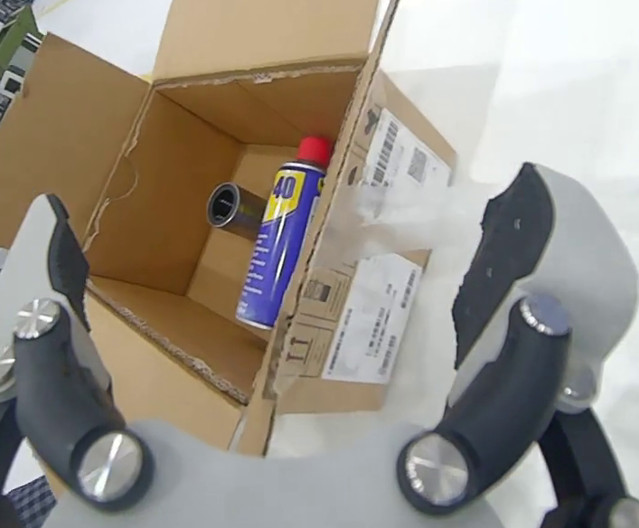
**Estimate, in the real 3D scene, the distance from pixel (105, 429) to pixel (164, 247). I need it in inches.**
The distance is about 19.0 inches.

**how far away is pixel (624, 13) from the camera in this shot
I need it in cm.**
About 32.7 centimeters from the camera.

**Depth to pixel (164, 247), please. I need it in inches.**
Approximately 20.5 inches.

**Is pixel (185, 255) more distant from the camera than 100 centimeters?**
no

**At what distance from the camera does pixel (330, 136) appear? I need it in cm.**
Depth: 42.7 centimeters.

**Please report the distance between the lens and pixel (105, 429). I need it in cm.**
Estimated at 6.7 centimeters.

